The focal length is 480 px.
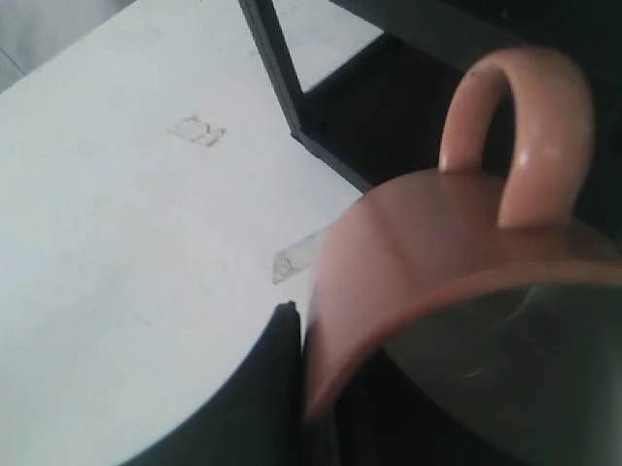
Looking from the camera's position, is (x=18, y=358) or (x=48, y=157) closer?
(x=18, y=358)

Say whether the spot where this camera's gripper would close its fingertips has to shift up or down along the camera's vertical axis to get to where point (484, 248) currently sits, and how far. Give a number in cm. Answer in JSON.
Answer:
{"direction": "up", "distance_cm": 2.6}

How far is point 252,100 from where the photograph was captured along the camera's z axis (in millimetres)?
406

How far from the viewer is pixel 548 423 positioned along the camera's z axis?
4.73 inches

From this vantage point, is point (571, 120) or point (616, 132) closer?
point (571, 120)

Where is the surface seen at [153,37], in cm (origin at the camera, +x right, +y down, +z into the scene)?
(-15.8, -17.7, 48.9)

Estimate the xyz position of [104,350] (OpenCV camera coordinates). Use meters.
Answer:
(-0.130, 0.088, 0.306)

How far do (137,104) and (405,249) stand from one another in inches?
15.73

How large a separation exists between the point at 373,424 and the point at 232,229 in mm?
275

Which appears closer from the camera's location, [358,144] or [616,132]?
[616,132]

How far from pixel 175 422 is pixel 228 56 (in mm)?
315

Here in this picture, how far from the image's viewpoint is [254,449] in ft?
0.202

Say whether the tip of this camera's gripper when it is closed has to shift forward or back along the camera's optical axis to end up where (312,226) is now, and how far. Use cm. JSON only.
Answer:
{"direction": "forward", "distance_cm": 20.3}

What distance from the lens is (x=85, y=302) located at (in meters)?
0.330

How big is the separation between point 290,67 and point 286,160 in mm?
79

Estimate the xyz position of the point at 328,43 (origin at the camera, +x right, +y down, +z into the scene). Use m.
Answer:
(0.017, -0.153, 0.434)

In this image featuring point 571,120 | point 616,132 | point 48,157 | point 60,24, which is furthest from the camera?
point 60,24

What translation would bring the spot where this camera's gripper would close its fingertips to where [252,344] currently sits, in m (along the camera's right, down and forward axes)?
(-0.036, 0.047, 0.167)

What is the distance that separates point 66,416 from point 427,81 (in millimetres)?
329

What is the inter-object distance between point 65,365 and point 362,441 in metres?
0.298

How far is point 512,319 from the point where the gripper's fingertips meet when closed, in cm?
5.5

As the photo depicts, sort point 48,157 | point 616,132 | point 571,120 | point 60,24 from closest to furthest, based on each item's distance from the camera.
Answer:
point 571,120 < point 616,132 < point 48,157 < point 60,24

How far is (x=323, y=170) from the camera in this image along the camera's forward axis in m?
0.347

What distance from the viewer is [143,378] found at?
0.290 meters

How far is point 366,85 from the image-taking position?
370 millimetres

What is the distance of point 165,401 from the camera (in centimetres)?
28.0

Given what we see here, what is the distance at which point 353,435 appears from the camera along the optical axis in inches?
2.61
